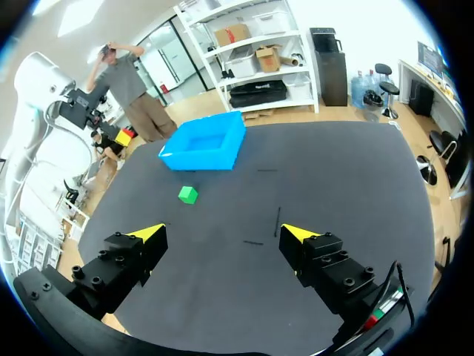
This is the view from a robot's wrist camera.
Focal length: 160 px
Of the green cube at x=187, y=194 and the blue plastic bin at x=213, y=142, the green cube is less tall.
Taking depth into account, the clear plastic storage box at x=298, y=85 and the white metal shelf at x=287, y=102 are 0.253 m apart.
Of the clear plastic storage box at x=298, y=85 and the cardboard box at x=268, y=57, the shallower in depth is the cardboard box.
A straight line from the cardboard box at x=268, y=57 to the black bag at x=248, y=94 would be 0.586 m long.
